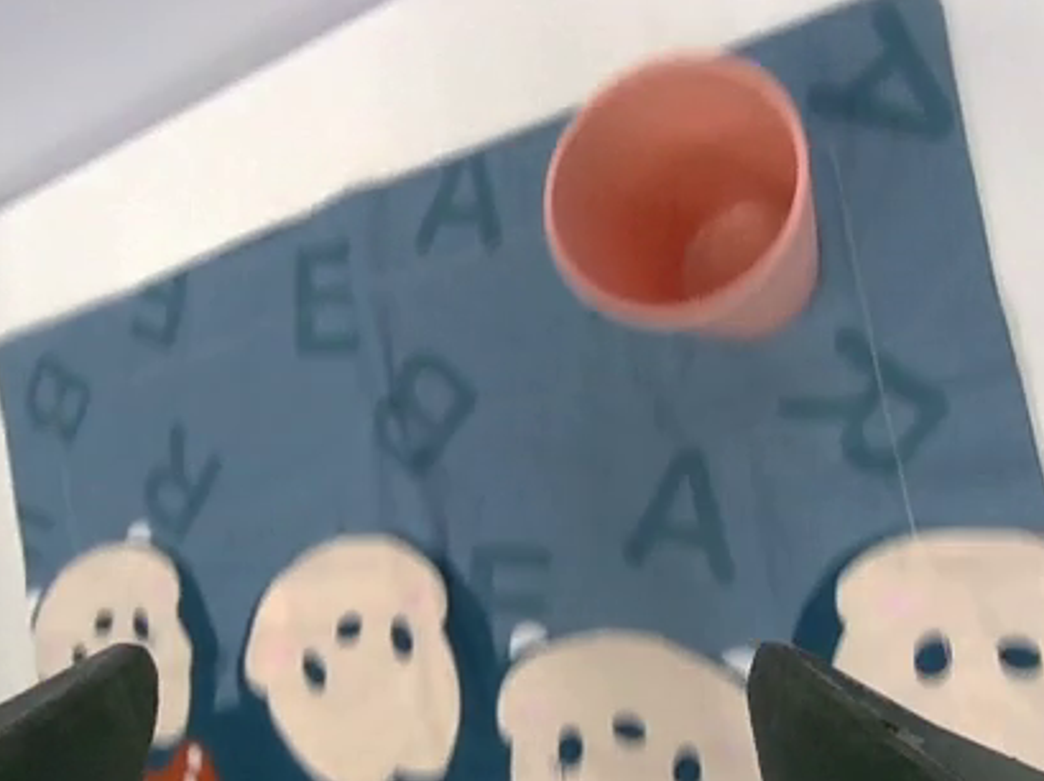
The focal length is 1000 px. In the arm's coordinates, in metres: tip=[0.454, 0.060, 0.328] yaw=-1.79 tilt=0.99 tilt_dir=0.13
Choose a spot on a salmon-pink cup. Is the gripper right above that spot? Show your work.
Salmon-pink cup: pixel (675, 197)
Going straight down, the gripper lands at: (792, 592)
Gap right in the image ≈ -0.038 m
Gap up in the image ≈ 0.162 m
Image right, in the arm's axes = (cos(yaw), sin(yaw)) = (cos(-1.79), sin(-1.79)) = (-0.217, -0.976)
Image up, in the arm's axes = (-sin(yaw), cos(yaw)) = (0.976, -0.217)
Move = gap right × image right + gap up × image up = -0.038 × (-0.217, -0.976) + 0.162 × (0.976, -0.217) = (0.166, 0.002) m
Target = tip + move = (0.454, 0.060) + (0.166, 0.002) = (0.620, 0.062) m
Distance to move = √(0.166² + 0.002²) = 0.166 m
Lined up (within 0.02 m)? 0.166 ≥ 0.02, so no
